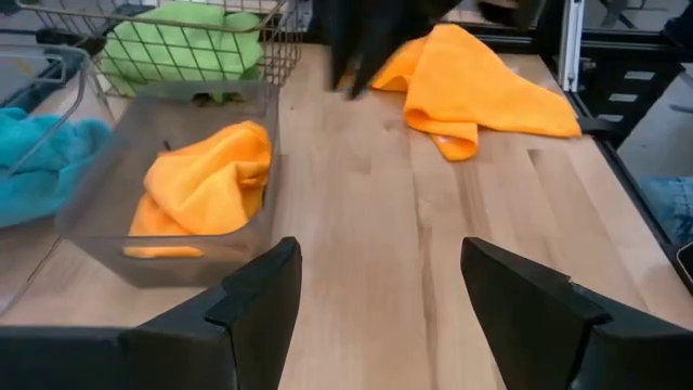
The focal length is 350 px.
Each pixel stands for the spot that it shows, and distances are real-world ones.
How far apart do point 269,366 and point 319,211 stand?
279mm

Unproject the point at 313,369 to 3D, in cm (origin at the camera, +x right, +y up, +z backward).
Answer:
(-2.6, -12.5, -25.5)

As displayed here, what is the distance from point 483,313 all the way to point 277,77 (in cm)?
49.8

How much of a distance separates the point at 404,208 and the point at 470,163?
11.0cm

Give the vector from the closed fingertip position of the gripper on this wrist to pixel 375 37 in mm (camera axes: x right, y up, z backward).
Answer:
(6, 119, -107)

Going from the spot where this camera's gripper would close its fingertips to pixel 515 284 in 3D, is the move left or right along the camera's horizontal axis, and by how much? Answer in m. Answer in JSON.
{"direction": "right", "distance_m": 0.027}

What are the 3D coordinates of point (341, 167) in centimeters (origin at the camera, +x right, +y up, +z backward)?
(-0.9, 3.6, -39.8)

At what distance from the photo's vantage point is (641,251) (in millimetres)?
330

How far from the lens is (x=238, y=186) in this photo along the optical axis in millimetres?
302

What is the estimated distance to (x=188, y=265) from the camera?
0.262 metres

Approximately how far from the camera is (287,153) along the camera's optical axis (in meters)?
0.412

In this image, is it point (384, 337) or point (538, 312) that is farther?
point (384, 337)

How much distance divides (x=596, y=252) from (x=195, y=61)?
493 mm

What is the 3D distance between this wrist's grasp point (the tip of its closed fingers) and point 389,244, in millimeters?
224

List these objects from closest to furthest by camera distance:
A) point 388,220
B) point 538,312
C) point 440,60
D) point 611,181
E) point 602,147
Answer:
1. point 538,312
2. point 388,220
3. point 611,181
4. point 602,147
5. point 440,60

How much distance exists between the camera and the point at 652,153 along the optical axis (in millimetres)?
1699

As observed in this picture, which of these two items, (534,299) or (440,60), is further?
(440,60)

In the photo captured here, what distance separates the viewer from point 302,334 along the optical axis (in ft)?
0.895

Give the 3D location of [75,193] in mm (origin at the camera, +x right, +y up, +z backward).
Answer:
(-196, 4, -248)

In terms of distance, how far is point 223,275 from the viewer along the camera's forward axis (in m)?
0.283

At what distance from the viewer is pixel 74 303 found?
0.283 metres

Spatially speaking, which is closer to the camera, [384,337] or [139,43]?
[384,337]

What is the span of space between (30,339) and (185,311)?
29mm

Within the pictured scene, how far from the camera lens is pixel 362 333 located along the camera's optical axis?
0.274m

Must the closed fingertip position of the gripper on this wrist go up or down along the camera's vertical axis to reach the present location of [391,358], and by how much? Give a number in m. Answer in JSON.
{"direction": "down", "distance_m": 0.100}

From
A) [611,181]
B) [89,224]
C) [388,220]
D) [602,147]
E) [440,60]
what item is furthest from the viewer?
[440,60]

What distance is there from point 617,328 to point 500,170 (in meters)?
0.371
